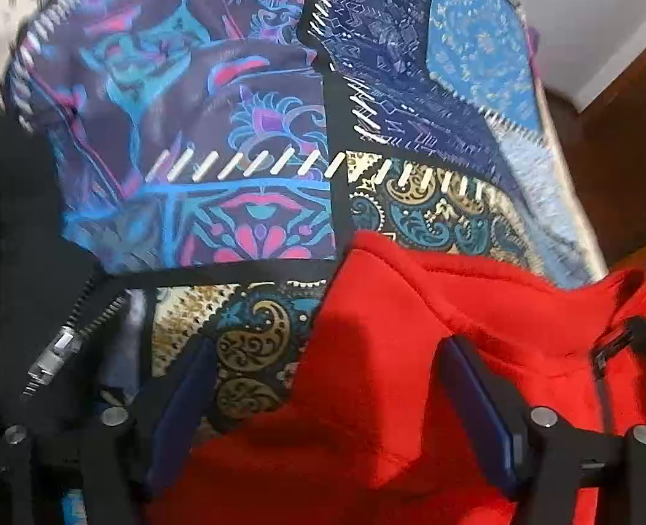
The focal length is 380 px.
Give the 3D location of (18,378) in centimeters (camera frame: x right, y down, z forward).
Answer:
(-9.7, 3.8, 8.7)

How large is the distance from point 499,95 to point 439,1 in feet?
0.412

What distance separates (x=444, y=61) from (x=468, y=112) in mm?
60

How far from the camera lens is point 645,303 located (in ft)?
0.498

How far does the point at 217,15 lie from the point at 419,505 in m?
0.267

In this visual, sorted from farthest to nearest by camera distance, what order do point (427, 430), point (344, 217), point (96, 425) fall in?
1. point (344, 217)
2. point (427, 430)
3. point (96, 425)

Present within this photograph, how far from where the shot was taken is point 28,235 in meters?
0.111

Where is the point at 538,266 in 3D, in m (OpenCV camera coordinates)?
(0.102, 0.003, 0.159)

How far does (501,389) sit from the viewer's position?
0.268ft

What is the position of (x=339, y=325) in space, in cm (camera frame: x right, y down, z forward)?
(0.5, 1.8, 10.8)

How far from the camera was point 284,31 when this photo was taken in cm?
22.7

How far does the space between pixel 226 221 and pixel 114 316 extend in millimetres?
52

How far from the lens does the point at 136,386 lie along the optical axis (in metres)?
0.121

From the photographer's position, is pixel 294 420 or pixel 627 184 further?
pixel 627 184

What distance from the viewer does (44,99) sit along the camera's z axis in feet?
0.454

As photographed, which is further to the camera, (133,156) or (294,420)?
(133,156)

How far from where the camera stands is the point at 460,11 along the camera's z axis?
0.335 meters

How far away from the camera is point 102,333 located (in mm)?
113

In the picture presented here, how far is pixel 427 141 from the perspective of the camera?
165 mm

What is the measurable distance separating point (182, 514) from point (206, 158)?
0.122 metres

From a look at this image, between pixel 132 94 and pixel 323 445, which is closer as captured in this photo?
pixel 323 445

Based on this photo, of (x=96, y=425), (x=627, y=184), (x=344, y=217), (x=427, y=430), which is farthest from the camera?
(x=627, y=184)

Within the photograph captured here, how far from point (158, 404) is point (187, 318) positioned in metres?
0.046
